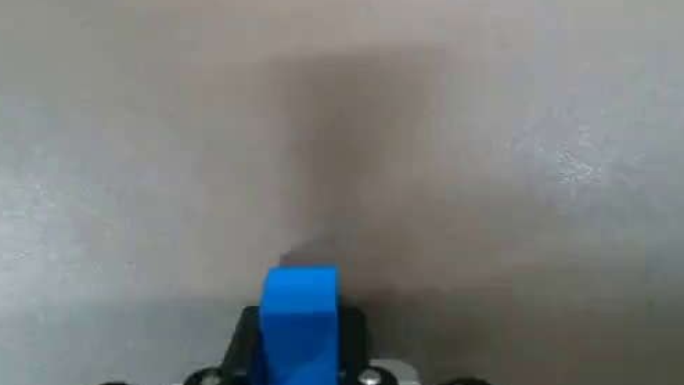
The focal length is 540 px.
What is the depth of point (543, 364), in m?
0.162
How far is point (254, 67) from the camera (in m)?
0.135
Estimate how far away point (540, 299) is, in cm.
15.5
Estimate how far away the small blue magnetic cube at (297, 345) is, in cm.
13.3
